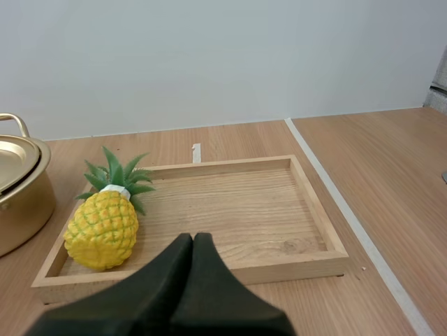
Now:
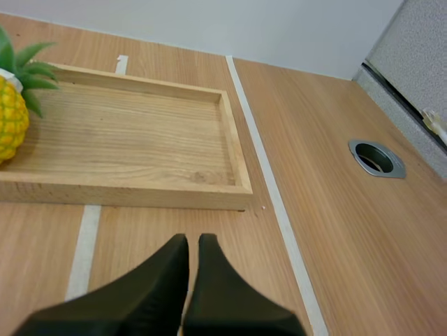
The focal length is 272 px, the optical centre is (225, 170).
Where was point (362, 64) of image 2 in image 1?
[431, 87]
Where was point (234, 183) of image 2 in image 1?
[325, 247]
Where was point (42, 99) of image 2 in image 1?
[142, 198]
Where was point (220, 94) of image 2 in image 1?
[289, 159]
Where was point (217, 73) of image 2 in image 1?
[280, 137]
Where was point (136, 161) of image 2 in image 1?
[227, 240]
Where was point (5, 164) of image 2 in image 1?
[125, 262]
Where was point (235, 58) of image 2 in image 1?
[293, 119]
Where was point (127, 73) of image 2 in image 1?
[202, 159]
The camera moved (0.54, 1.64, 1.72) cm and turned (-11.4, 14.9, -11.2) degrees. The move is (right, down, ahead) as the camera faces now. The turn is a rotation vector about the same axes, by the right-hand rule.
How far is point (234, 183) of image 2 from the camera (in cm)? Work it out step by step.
In image 1: (325, 247)
Lens distortion: small
Corrected for the turn = (325, 247) rotated by (11.4, -14.9, 11.2) degrees = (238, 198)
Parallax in y = 198 - 183 = 15 px
Pixels from centre = 198 - 170 = 28 px
Depth = (focal length · move down - pixels from centre · move ahead) / parallax = (272 · 1.64 - 28 · 1.72) / 15 = (446.08 - 48.16) / 15 = 397.92 / 15 = 26.5 cm
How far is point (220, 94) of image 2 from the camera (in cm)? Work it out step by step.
In image 1: (289, 159)
Lens distortion: small
Corrected for the turn = (289, 159) rotated by (11.4, -14.9, 11.2) degrees = (224, 111)
Parallax in y = 111 - 94 = 17 px
Pixels from centre = 111 - 170 = -59 px
Depth = (focal length · move down - pixels from centre · move ahead) / parallax = (272 · 1.64 - (-59) · 1.72) / 17 = (446.08 - (-101.48)) / 17 = 547.56 / 17 = 32.2 cm
